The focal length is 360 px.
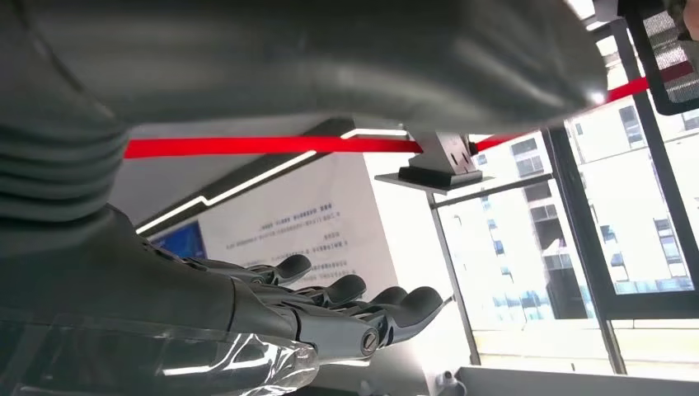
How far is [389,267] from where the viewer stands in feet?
10.769

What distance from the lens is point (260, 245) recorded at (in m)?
4.399

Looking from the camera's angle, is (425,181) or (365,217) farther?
(365,217)

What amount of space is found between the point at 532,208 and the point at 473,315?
4.661ft

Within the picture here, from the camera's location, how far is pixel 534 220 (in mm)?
3605

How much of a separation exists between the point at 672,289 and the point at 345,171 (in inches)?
117.25

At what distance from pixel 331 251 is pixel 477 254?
1.669 metres

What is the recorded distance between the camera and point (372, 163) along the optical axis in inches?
132.72

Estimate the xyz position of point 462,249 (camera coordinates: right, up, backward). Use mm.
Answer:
(1316, -542, -4110)

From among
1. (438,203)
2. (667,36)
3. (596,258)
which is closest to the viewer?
(667,36)

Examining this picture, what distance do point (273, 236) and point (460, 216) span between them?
2.199m

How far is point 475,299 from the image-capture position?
13.406 ft

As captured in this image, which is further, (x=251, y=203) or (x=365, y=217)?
(x=251, y=203)

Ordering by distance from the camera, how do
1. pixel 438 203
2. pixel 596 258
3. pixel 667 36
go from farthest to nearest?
pixel 438 203 → pixel 596 258 → pixel 667 36

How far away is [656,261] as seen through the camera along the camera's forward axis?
118.03 inches

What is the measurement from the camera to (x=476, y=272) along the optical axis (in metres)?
4.044

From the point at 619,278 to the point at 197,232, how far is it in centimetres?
517.0

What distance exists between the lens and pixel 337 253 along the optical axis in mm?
3641

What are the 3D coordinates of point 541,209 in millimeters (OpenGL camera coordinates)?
(1939, -64, -3554)

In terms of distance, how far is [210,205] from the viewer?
16.555 feet

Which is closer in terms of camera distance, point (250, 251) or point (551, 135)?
point (551, 135)

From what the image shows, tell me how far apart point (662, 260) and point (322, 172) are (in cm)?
310.4

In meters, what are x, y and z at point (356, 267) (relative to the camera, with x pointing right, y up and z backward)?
(0.080, -0.642, -3.514)
